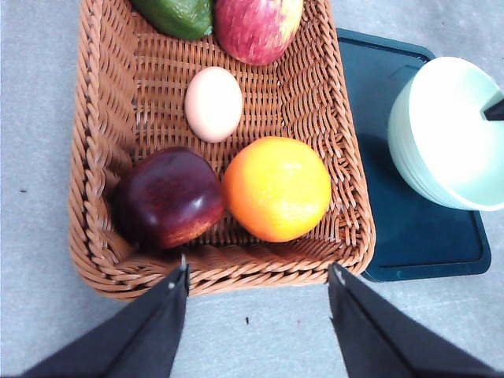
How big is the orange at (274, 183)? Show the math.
True span ≈ 7.4 cm
Edge pixels: (246, 146), (309, 230)
Span in pixels = √((309 - 246)² + (230 - 146)²) = 105 px
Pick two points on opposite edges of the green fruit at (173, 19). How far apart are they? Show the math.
True span ≈ 5.4 cm
Edge pixels: (146, 19), (211, 19)
Span in pixels = 211 - 146 = 65 px
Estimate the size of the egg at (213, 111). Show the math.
True span ≈ 5.7 cm
Edge pixels: (213, 67), (213, 142)
Span in pixels = 142 - 67 = 75 px
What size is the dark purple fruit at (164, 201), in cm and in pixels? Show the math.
True span ≈ 6.5 cm
Edge pixels: (123, 229), (212, 170)
Span in pixels = √((212 - 123)² + (229 - 170)²) = 107 px
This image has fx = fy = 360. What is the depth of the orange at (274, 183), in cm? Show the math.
Depth = focal length × true span / span in pixels = 360 × 7.4 / 105 = 25.4 cm
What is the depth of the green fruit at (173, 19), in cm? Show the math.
Depth = focal length × true span / span in pixels = 360 × 5.4 / 65 = 29.9 cm
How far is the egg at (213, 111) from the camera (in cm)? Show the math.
Depth = focal length × true span / span in pixels = 360 × 5.7 / 75 = 27.4 cm
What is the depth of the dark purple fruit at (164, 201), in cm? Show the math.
Depth = focal length × true span / span in pixels = 360 × 6.5 / 107 = 21.9 cm
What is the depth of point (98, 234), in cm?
19.4
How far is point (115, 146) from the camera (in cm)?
24.2
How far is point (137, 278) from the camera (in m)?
0.19
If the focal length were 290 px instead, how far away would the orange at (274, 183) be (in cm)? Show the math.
Depth = focal length × true span / span in pixels = 290 × 7.4 / 105 = 20.4 cm
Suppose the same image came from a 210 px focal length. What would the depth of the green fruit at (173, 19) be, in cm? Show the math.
Depth = focal length × true span / span in pixels = 210 × 5.4 / 65 = 17.4 cm
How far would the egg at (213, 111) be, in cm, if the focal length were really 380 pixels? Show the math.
Depth = focal length × true span / span in pixels = 380 × 5.7 / 75 = 28.9 cm
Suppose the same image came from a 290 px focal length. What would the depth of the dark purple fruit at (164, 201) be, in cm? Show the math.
Depth = focal length × true span / span in pixels = 290 × 6.5 / 107 = 17.6 cm
